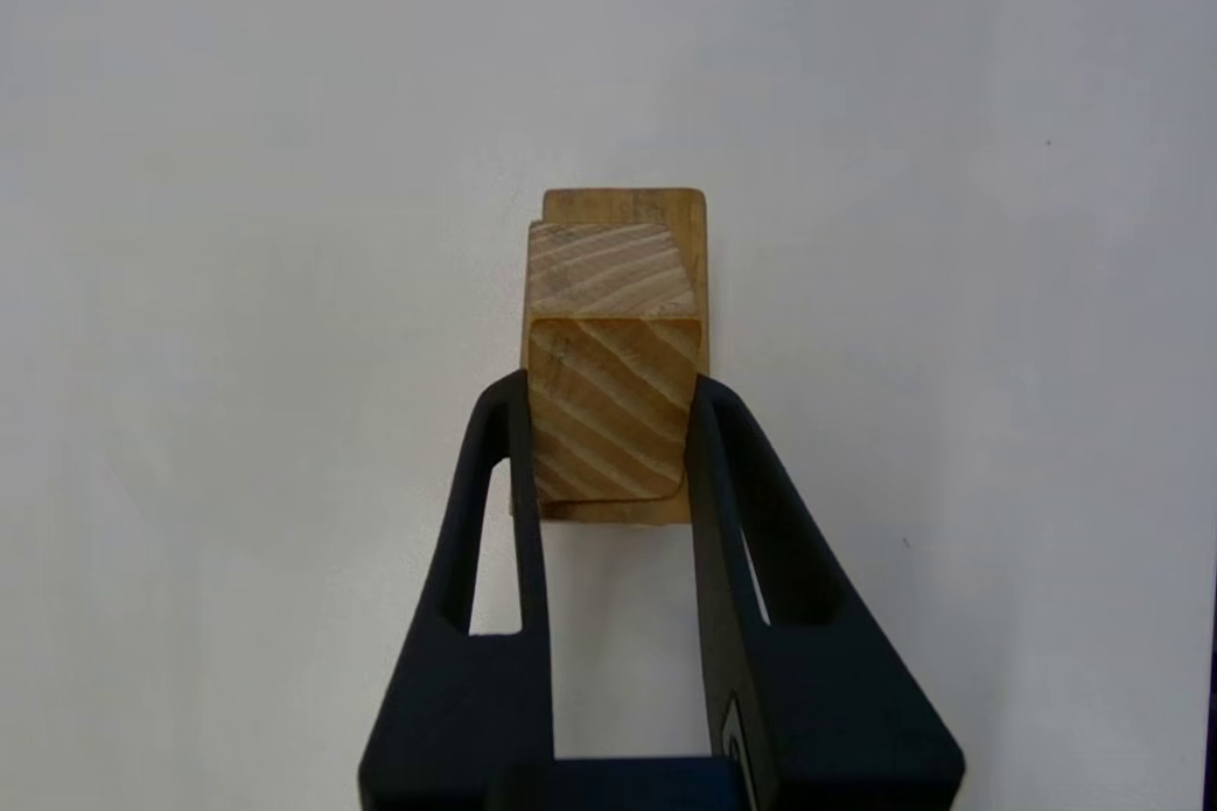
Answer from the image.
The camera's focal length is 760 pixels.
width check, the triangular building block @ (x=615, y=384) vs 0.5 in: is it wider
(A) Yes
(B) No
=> A
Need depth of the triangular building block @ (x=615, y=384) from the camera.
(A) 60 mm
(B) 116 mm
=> B
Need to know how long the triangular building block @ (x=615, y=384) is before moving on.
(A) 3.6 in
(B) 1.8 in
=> B
